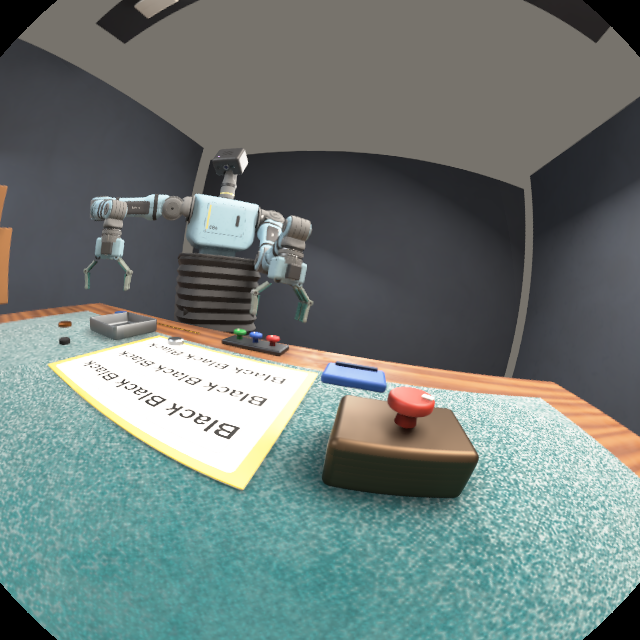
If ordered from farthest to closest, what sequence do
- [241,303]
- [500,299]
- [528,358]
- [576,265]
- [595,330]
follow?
[500,299], [528,358], [576,265], [595,330], [241,303]

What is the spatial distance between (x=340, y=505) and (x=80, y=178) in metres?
2.294

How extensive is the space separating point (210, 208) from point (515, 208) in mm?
2956

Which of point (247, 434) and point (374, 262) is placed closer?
point (247, 434)

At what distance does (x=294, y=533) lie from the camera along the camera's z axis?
0.376 ft

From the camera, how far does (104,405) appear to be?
0.607 ft

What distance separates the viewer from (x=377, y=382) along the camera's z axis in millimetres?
177

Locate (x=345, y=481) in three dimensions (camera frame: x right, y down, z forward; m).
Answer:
(0.019, 0.121, 0.159)

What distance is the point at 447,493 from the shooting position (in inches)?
5.71

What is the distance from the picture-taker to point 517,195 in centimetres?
194.7

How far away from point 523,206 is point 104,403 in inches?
133.01

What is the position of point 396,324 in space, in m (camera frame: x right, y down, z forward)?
(0.765, 0.045, 2.415)

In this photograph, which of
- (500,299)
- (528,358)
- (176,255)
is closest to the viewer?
(528,358)

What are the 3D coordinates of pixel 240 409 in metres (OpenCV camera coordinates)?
(-0.088, 0.099, 0.255)

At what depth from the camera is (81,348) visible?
30.1 centimetres

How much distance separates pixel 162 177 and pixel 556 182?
3666 millimetres

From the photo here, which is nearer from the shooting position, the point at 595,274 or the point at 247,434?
the point at 247,434

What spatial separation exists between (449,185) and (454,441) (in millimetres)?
2776

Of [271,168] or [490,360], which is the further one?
[271,168]

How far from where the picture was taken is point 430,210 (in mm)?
2202

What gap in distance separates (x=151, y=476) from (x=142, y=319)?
0.506 m

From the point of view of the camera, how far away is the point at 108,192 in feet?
4.294

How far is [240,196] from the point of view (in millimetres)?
2568
